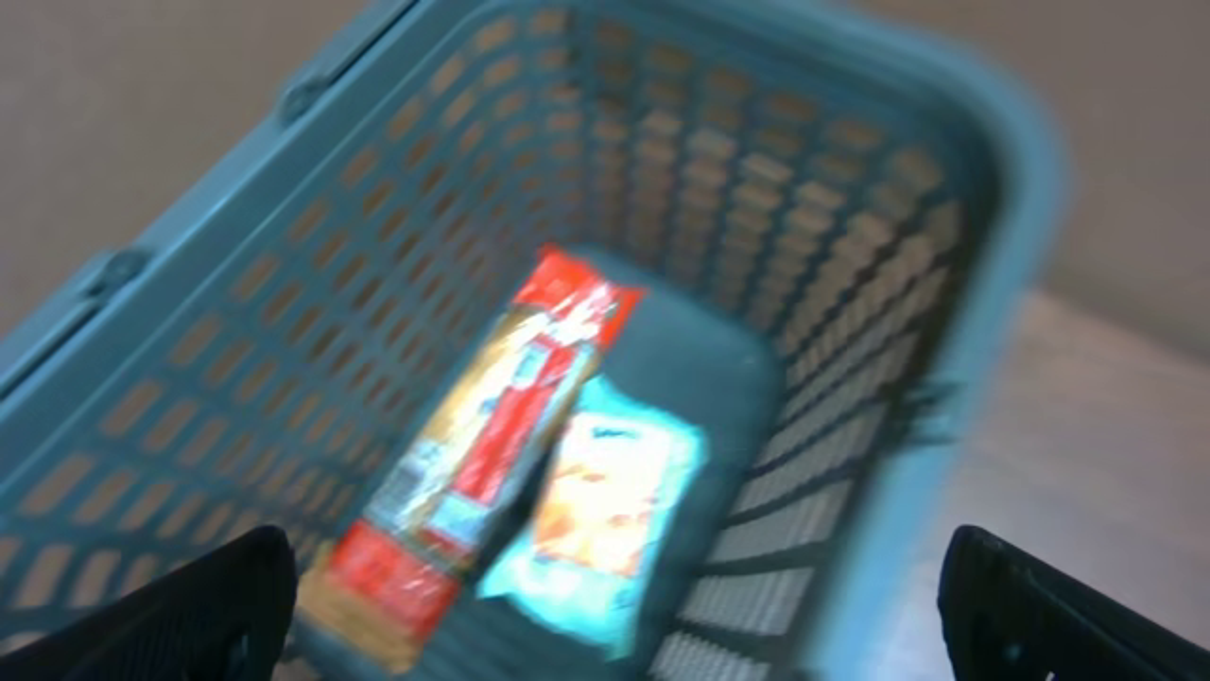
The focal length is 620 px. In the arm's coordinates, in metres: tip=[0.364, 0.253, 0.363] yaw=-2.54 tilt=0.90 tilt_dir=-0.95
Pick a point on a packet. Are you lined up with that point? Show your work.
Packet: pixel (573, 568)
Where the gripper would land, going straight down: (608, 612)
Error right in the image ≈ -0.017 m
Error up in the image ≈ 0.020 m
Image right, in the arm's axes = (cos(yaw), sin(yaw)) = (cos(-2.54), sin(-2.54)) = (-0.824, -0.566)
Image up, in the arm's axes = (-sin(yaw), cos(yaw)) = (0.566, -0.824)
Move = error right × image right + error up × image up = -0.017 × (-0.824, -0.566) + 0.020 × (0.566, -0.824) = (0.025, -0.007) m
Goal = tip + move = (0.364, 0.253) + (0.025, -0.007) = (0.389, 0.246) m
Distance to move = √(0.025² + (-0.007)²) = 0.026 m
Lined up (within 0.02 m)? 0.026 ≥ 0.02, so no
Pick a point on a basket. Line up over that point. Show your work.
Basket: pixel (787, 161)
Where the gripper would land, going straight down: (608, 612)
Error right in the image ≈ 0.095 m
Error up in the image ≈ 0.223 m
Image right, in the arm's axes = (cos(yaw), sin(yaw)) = (cos(-2.54), sin(-2.54)) = (-0.824, -0.566)
Image up, in the arm's axes = (-sin(yaw), cos(yaw)) = (0.566, -0.824)
Move = error right × image right + error up × image up = 0.095 × (-0.824, -0.566) + 0.223 × (0.566, -0.824) = (0.048, -0.238) m
Goal = tip + move = (0.364, 0.253) + (0.048, -0.238) = (0.412, 0.015) m
Distance to move = √(0.048² + (-0.238)²) = 0.243 m
Lined up to begin with (within 0.02 m)? 0.243 ≥ 0.02, so no
